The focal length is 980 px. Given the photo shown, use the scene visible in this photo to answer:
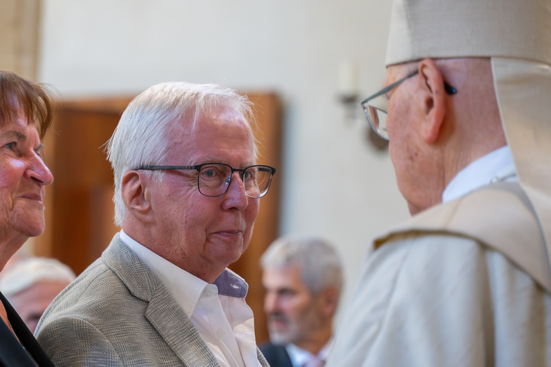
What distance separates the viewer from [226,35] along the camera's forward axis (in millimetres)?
8203

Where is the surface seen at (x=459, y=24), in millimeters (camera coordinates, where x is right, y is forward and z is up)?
(281, 1547, 245)

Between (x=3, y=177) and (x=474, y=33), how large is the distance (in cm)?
88

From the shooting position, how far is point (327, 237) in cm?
774

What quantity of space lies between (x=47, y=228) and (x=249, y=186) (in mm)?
6269

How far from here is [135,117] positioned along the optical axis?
2.15m

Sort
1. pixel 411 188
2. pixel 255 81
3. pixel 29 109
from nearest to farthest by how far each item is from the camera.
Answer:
pixel 411 188 < pixel 29 109 < pixel 255 81

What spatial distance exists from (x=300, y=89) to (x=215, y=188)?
5.86 metres

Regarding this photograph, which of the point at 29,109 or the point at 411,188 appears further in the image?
the point at 29,109

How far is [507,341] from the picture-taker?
134cm

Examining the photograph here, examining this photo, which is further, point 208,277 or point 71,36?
point 71,36

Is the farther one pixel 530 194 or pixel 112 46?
pixel 112 46

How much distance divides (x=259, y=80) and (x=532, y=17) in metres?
6.55

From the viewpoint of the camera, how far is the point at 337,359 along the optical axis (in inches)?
55.1

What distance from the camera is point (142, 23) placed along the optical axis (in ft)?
27.8

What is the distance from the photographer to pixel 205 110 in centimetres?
214

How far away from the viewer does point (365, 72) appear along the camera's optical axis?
7721 millimetres

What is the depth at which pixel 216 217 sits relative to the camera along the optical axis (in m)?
2.13

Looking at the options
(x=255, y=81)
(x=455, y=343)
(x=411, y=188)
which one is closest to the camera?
(x=455, y=343)

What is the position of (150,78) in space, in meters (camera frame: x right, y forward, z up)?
(-1.08, 8.39, 0.90)

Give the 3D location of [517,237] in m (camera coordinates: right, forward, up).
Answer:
(0.32, 1.36, -0.07)

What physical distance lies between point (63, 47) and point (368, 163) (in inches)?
120

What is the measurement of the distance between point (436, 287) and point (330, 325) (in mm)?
3385
